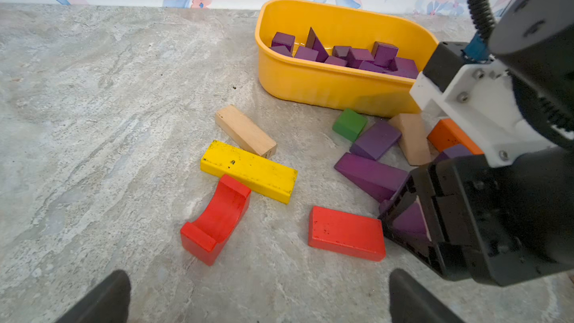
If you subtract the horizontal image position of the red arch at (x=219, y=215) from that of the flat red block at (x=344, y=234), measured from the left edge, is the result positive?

yes

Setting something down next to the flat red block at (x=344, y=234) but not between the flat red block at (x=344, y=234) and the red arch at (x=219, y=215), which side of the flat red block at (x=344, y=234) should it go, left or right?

right

